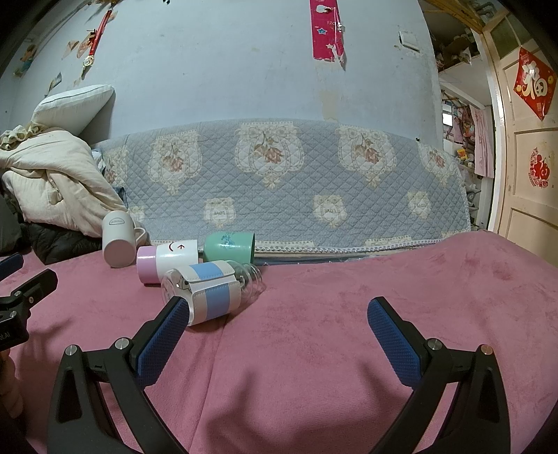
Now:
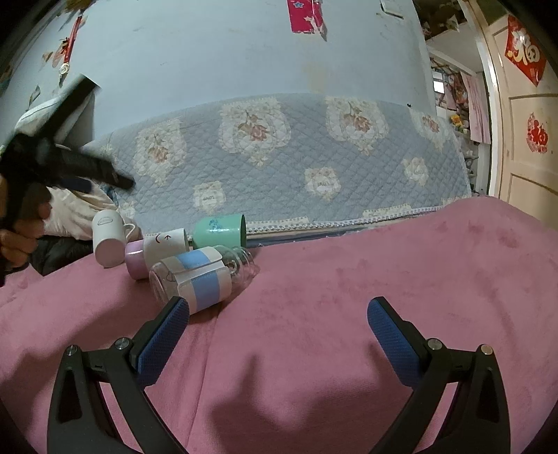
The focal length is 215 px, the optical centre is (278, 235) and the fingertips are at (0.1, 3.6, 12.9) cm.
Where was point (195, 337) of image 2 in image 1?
[202, 345]
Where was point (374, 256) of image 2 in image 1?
[375, 282]
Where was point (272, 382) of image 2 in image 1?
[278, 388]
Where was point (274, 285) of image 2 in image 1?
[280, 302]
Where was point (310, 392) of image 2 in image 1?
[313, 398]
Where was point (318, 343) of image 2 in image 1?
[321, 356]
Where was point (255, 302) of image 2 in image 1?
[262, 317]
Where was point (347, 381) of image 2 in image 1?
[348, 390]
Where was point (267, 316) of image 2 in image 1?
[273, 329]
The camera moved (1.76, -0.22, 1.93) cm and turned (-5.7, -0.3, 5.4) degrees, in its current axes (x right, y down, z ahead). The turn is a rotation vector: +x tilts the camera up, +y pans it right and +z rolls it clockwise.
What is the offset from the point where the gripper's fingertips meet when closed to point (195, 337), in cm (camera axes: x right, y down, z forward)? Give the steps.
Match in image 1: (202, 345)
Lens distortion: too large to triangulate
Estimated depth ≈ 20.9 cm
Right of the camera ≈ -9.4 cm
Down from the camera ≈ 11.4 cm
From the fingertips = (right, down, depth) − fingertips = (-9.4, 11.4, 20.9) − (0.1, 3.6, 12.9) = (-9.5, 7.8, 8.0) cm
If I closed now, would that point be between the fingertips? no
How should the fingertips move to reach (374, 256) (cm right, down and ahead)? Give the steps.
Match in image 1: (375, 282)
Lens distortion: small
Without the rotation = (375, 282) rotated by (5.7, 0.3, -5.4) degrees = (378, 251)
Disparity in y = 251 − 256 = -5 px, too small to triangulate
Estimated depth ≈ 32.7 cm
Right of the camera ≈ 15.7 cm
Down from the camera ≈ 3.4 cm
From the fingertips = (right, down, depth) − fingertips = (15.7, 3.4, 32.7) − (0.1, 3.6, 12.9) = (15.6, -0.2, 19.8) cm
If I closed now, would that point be between the fingertips? no
